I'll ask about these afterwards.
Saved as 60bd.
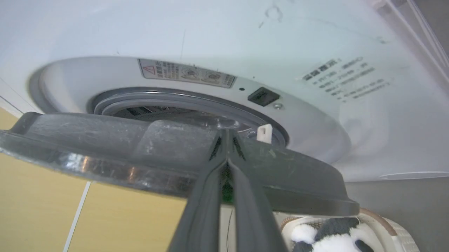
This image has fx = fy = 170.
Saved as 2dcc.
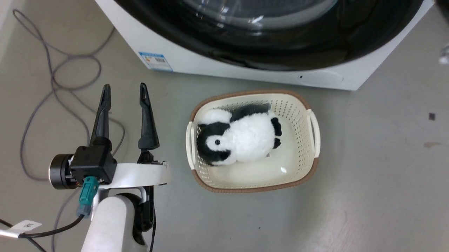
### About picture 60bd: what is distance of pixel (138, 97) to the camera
180 millimeters

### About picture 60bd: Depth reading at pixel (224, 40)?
81 millimeters

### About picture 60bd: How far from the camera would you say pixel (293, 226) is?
478 millimeters

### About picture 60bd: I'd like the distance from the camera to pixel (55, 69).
150 millimeters

